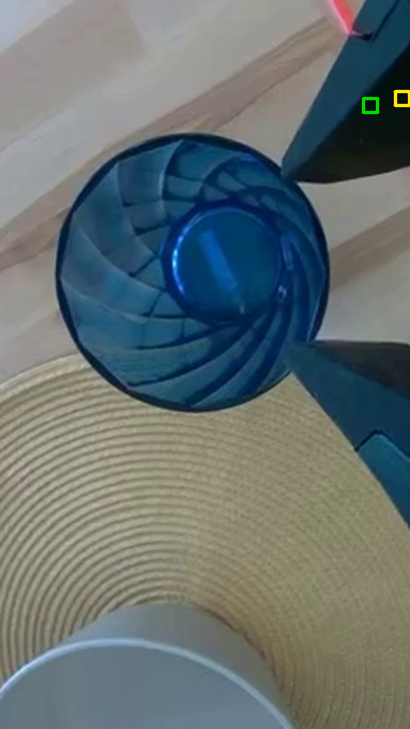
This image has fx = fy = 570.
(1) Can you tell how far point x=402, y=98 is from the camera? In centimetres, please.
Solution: 7.3
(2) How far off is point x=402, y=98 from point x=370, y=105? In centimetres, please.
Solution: 0.4
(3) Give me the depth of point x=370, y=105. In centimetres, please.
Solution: 7.4
